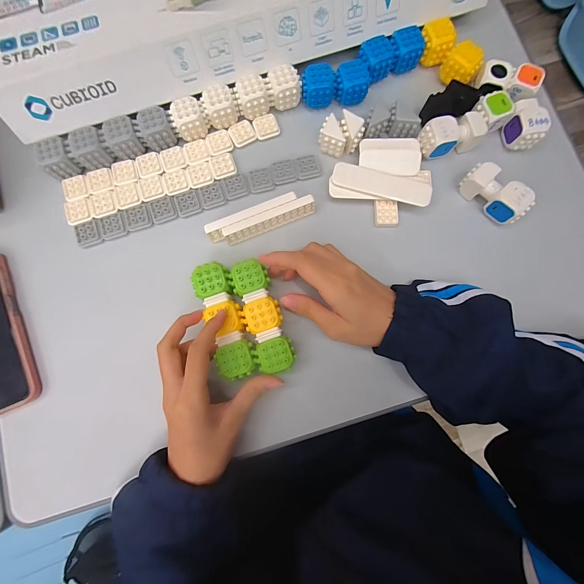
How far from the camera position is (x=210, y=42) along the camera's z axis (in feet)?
0.962

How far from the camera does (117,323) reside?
37.0 centimetres

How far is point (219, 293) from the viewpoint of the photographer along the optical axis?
0.284m

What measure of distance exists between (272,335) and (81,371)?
23.9cm

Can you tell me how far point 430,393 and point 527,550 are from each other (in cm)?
10.7

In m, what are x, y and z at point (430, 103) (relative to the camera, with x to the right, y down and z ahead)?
(0.155, -0.211, 0.321)

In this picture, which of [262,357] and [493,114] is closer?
[262,357]

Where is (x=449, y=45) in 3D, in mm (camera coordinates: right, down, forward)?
(179, -280, 326)

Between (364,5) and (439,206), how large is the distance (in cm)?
22.8

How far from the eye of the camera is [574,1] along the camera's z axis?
100.7 centimetres

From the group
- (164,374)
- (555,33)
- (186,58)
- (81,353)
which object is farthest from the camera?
(555,33)

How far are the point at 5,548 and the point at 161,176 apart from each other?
72.6 cm

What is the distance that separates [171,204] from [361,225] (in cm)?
21.7

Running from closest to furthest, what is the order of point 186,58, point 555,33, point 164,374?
point 164,374 < point 186,58 < point 555,33

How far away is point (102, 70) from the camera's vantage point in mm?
286

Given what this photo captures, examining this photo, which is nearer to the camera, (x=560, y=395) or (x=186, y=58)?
(x=560, y=395)

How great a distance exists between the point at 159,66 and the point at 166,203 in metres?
0.135

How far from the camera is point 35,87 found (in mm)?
282

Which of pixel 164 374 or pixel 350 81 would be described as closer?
pixel 164 374

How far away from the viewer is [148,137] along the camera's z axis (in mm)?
309

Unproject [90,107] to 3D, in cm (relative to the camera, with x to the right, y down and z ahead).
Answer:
(-21.3, -19.5, 30.3)

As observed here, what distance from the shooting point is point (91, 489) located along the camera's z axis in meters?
0.317

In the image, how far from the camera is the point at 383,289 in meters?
0.270
